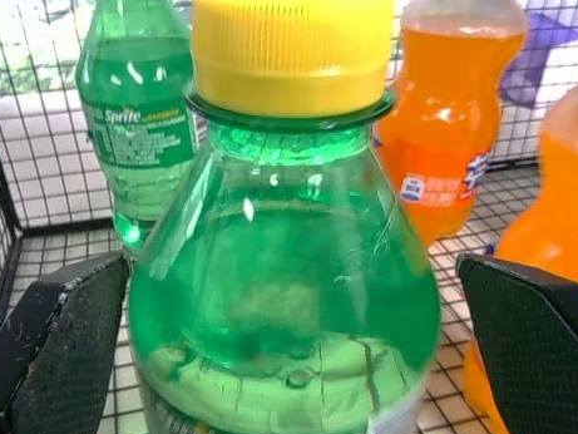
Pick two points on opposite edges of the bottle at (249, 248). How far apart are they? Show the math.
Real size ≈ 5.5 cm
Edge pixels: (144, 248), (424, 248)
Size in pixels = 424 - 144 = 280 px
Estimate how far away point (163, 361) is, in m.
0.090
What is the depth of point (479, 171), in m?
0.251
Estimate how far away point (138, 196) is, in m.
0.244
